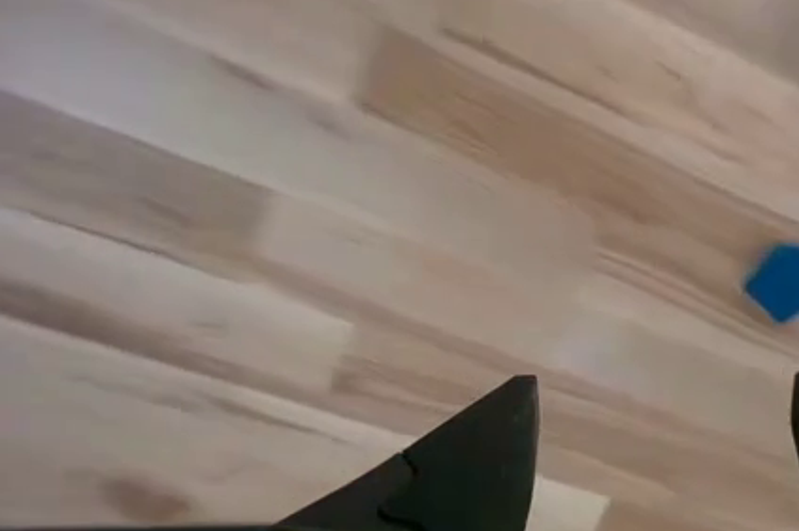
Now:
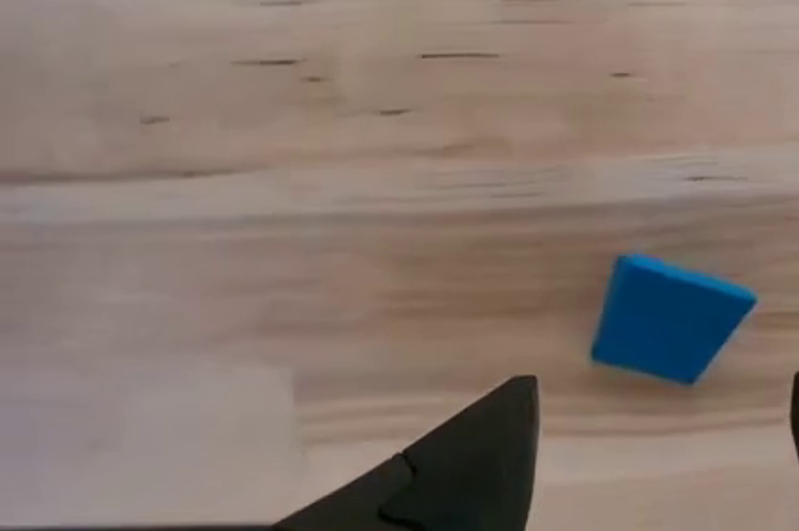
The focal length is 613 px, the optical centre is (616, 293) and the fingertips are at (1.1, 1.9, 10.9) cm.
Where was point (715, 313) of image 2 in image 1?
out of view
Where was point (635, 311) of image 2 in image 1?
[780, 271]
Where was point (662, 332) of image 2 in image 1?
[789, 289]
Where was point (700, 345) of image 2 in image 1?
out of view
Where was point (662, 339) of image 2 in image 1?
[784, 290]
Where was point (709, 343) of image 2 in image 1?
out of view
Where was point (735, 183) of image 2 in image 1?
out of view
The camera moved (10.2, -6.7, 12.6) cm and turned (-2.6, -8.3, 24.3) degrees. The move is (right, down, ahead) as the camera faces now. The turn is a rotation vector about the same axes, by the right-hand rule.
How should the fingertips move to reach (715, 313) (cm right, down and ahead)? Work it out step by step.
In image 1: out of view, so can't triangulate
Depth by eye ≈ 14.8 cm
Right of the camera = (x - centre x) * depth / focal length = (715 - 616) * 14.8 / 613 = 2.4 cm
Down from the camera = (y - centre y) * depth / focal length = (313 - 293) * 14.8 / 613 = 0.5 cm
Offset = (right, down, depth) - fingertips = (2.4, 0.5, 14.8) - (1.1, 1.9, 10.9) = (1.3, -1.4, 3.9) cm
Between the fingers? no
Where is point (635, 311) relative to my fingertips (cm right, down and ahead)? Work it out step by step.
In image 1: (780, 271)
Lens distortion: small
With the camera's turn undone = (780, 271) rotated by (2.6, 8.3, -24.3) degrees = (847, 154)
Parallax in x = 847 - 635 = 212 px
Pixels from centre = 847 - 616 = 231 px
Depth = (focal length * move right - pixels from centre * move ahead) / parallax = (613 * 10.2 - 231 * 12.6) / 212 = (6252.6 - 2910.6) / 212 = 3342 / 212 = 15.8 cm
Right of the camera = (x - centre x) * depth / focal length = (635 - 616) * 15.8 / 613 = 0.5 cm
Down from the camera = (y - centre y) * depth / focal length = (311 - 293) * 15.8 / 613 = 0.5 cm
Offset = (right, down, depth) - fingertips = (0.5, 0.5, 15.8) - (1.1, 1.9, 10.9) = (-0.6, -1.4, 4.9) cm
Between the fingers? no
